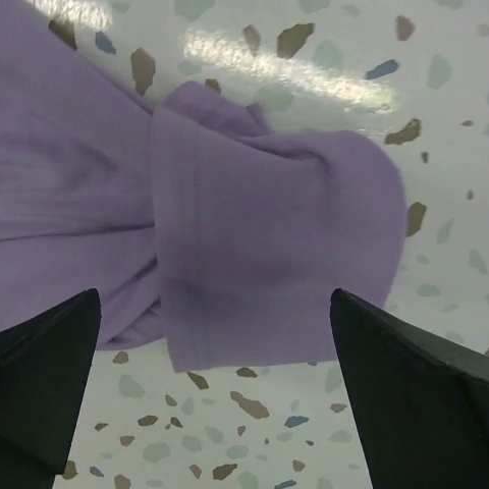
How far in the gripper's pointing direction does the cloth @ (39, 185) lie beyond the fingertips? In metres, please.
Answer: About 0.081m.
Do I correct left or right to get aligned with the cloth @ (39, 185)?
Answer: Left.
